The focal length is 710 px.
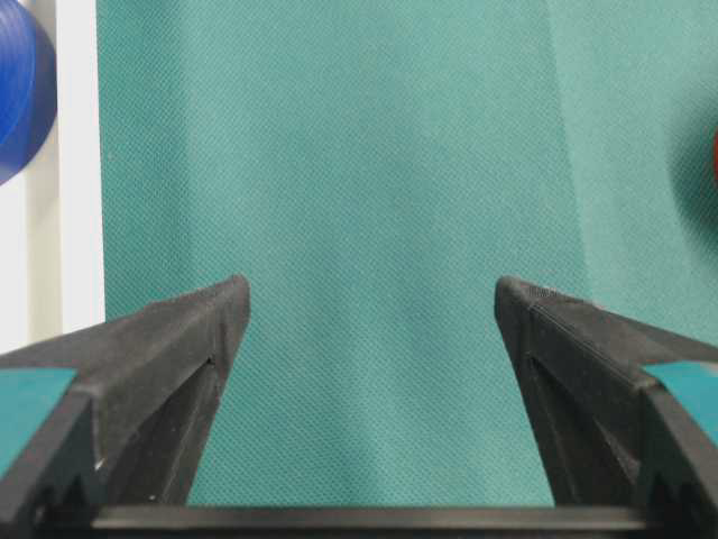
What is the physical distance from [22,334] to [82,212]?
62 mm

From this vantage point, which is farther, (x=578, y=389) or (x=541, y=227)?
(x=541, y=227)

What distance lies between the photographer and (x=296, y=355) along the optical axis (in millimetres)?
219

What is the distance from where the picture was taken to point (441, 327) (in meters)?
0.217

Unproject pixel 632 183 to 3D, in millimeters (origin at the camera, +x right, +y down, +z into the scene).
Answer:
(88, -25, 219)

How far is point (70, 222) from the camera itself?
184mm

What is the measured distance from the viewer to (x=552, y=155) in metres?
0.222

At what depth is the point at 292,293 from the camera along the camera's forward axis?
222 mm

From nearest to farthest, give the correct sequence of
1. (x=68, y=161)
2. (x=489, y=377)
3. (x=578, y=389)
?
(x=578, y=389) → (x=68, y=161) → (x=489, y=377)

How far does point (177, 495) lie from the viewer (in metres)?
0.127

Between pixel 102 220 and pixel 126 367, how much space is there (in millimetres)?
136

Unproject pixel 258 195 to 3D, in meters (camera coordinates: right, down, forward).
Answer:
(-0.028, -0.022, 0.227)

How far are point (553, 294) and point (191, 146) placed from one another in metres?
0.134

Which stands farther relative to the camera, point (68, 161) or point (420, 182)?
point (420, 182)

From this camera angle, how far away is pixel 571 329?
0.120 meters

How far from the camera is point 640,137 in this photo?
0.221 m

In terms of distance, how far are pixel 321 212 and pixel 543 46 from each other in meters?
0.089

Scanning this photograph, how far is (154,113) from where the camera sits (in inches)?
9.16

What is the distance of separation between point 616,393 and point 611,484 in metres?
0.030

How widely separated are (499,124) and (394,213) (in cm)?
4.4

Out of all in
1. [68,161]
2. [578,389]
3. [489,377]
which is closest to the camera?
[578,389]

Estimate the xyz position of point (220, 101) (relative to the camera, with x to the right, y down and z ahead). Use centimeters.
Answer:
(-4.1, -5.3, 23.2)

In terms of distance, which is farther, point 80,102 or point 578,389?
point 80,102
